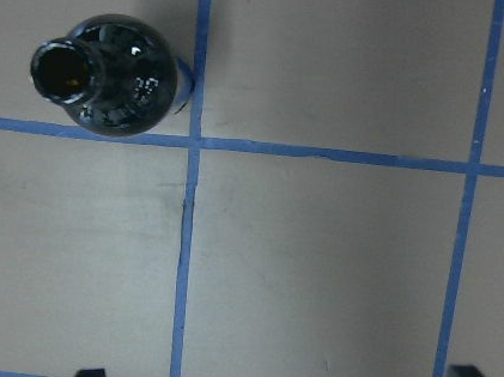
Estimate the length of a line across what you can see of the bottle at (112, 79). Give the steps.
Actual size ≈ 7.0 cm
Edge pixels: (78, 25), (145, 130)
Size in the image = √((145 − 78)² + (130 − 25)²) = 125 px
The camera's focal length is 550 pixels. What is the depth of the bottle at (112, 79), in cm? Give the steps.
Distance = focal length × actual size ÷ size in the image = 550 × 7.0 ÷ 125 = 30.8 cm
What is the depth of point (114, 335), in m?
0.510
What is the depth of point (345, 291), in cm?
49.8
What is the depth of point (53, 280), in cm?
50.2
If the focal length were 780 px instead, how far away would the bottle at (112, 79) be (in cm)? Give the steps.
Distance = focal length × actual size ÷ size in the image = 780 × 7.0 ÷ 125 = 43.7 cm
